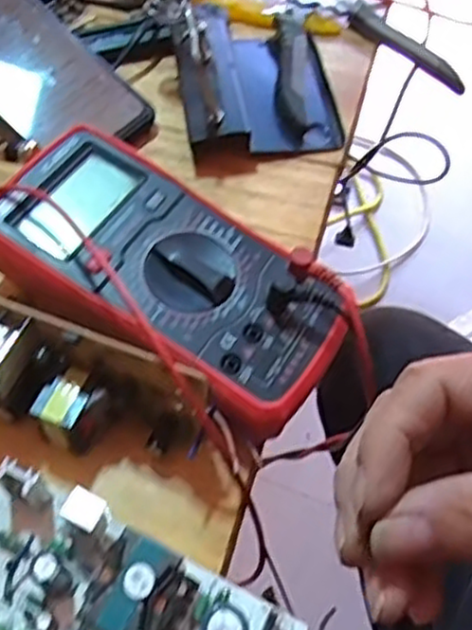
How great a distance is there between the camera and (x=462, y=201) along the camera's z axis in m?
1.084

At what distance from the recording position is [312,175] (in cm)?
43.5

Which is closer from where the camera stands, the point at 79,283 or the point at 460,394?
the point at 460,394

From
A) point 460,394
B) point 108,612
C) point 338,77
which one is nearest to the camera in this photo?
point 460,394

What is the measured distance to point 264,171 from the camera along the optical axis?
1.428 ft

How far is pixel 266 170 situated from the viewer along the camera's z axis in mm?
435

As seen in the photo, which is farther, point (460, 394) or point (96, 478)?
point (96, 478)

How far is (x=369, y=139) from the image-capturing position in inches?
45.35

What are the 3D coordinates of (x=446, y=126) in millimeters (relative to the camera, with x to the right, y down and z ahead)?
(339, -303, 1135)

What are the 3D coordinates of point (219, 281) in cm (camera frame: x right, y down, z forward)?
(-0.8, -1.6, 34.5)

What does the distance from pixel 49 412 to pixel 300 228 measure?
0.178m

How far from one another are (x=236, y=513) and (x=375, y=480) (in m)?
0.121

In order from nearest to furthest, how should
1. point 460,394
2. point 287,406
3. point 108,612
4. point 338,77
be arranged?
point 460,394 < point 108,612 < point 287,406 < point 338,77

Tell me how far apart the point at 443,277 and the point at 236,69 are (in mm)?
664

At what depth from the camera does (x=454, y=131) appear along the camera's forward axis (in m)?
1.135

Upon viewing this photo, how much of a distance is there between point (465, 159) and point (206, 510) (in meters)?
0.922

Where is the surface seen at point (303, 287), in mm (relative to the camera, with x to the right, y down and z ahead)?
(31, -13, 331)

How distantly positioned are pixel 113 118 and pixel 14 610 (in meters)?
0.272

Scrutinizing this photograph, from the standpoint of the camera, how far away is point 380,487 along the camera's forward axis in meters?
0.230

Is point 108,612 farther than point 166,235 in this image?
No

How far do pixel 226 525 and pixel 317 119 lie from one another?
0.824ft

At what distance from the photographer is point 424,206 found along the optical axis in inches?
42.37

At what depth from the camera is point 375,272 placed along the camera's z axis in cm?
103.4
